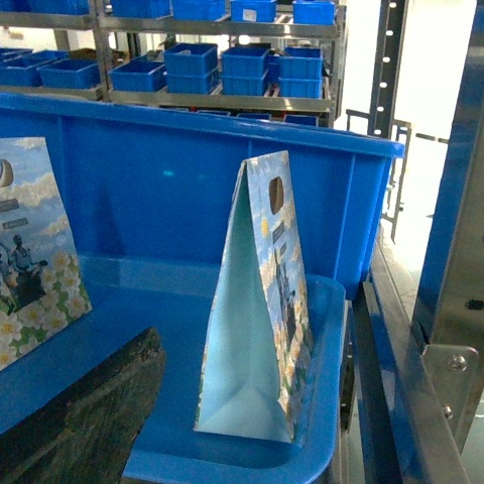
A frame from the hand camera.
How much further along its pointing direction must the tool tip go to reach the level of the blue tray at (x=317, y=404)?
7.0 centimetres

